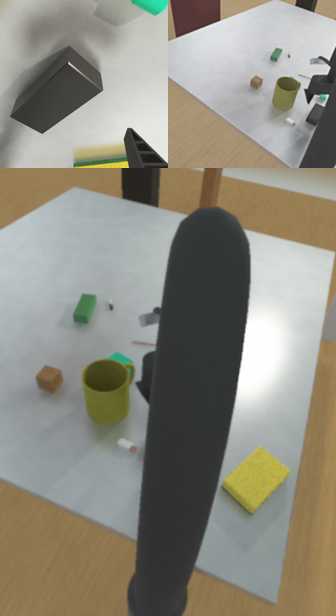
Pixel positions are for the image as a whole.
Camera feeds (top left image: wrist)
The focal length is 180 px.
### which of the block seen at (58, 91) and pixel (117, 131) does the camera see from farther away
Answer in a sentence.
Measured from the camera, the farther of the block seen at (58, 91) and pixel (117, 131) is pixel (117, 131).

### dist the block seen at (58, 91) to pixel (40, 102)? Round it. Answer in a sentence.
The segment joining the block seen at (58, 91) and pixel (40, 102) has a length of 1 inch.

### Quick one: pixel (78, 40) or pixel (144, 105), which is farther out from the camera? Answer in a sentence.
Of pixel (144, 105) and pixel (78, 40), the one with the larger depth is pixel (144, 105).

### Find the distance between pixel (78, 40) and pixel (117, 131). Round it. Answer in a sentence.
Taking depth into account, pixel (78, 40) and pixel (117, 131) are 6 inches apart.

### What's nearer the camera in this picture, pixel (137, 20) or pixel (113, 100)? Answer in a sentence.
Measured from the camera, the closer of pixel (137, 20) and pixel (113, 100) is pixel (137, 20).

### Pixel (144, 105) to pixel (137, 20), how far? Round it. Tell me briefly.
Straight-line distance, pixel (144, 105) to pixel (137, 20): 4 inches.

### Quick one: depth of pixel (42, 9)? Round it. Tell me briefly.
The distance between the lens and pixel (42, 9) is 6 inches.

